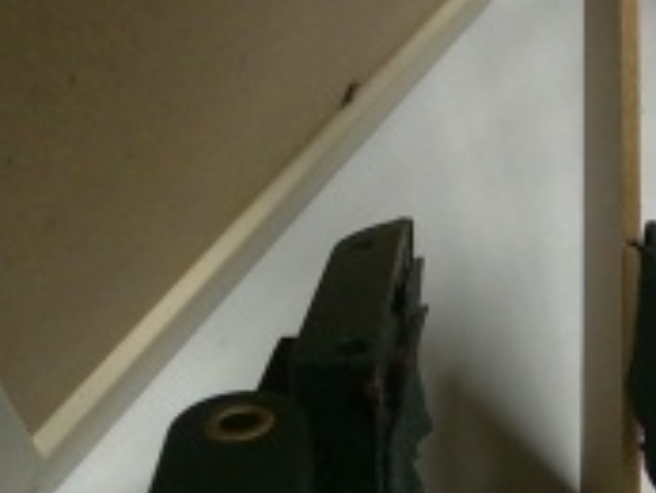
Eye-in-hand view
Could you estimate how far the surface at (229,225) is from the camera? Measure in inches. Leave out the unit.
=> 7.4
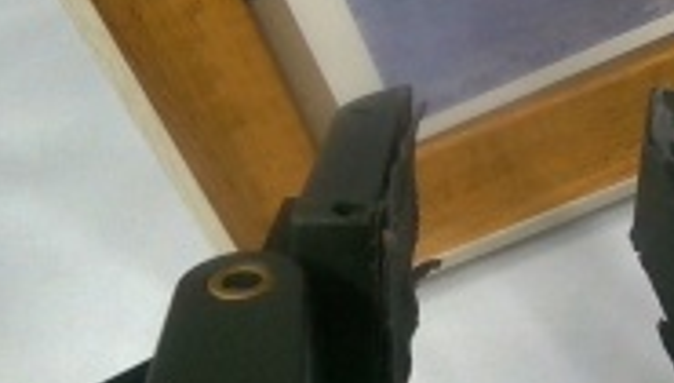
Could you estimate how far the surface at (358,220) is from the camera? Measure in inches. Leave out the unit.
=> 3.0
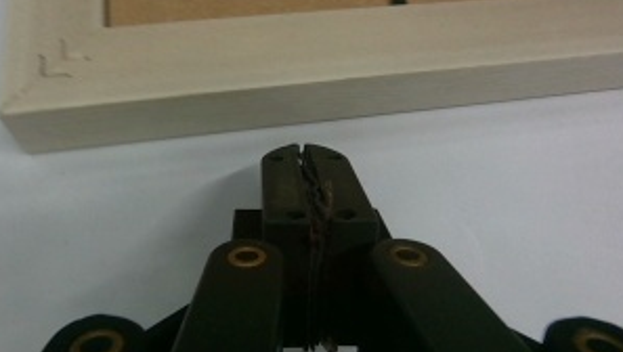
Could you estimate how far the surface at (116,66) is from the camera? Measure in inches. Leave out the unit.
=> 5.0
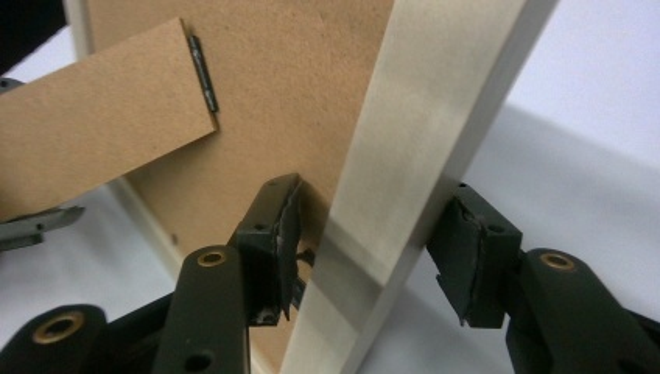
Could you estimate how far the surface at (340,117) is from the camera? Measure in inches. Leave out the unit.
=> 3.6
